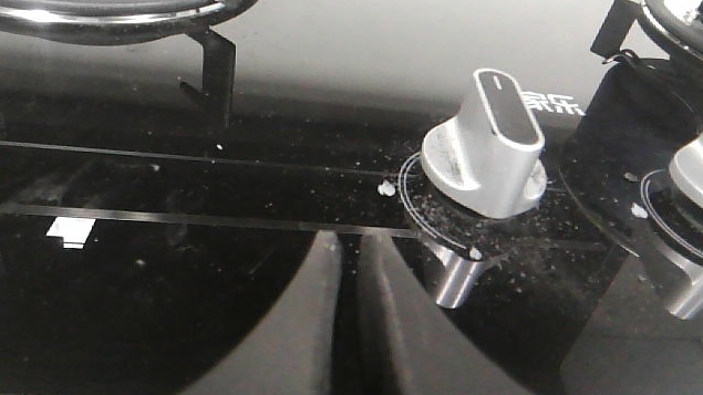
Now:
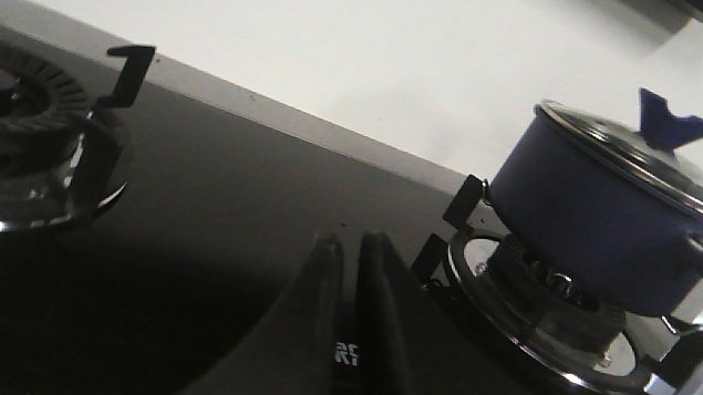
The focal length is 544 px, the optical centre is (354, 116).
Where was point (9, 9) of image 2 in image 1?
out of view
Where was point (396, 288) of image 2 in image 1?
on the gripper
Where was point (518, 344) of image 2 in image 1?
out of view
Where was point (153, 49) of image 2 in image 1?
out of view
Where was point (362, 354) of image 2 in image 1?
on the gripper
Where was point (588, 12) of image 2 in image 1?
out of view
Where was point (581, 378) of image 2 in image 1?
out of view
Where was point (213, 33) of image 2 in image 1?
out of view
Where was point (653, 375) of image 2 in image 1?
out of view
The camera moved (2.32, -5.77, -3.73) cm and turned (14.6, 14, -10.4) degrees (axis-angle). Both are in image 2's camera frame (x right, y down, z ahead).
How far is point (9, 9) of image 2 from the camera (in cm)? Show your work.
In image 1: out of view, so can't triangulate
Estimated depth ≈ 48.4 cm
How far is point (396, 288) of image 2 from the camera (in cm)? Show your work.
In image 1: it moves with the camera, so can't triangulate
Estimated depth ≈ 8.8 cm
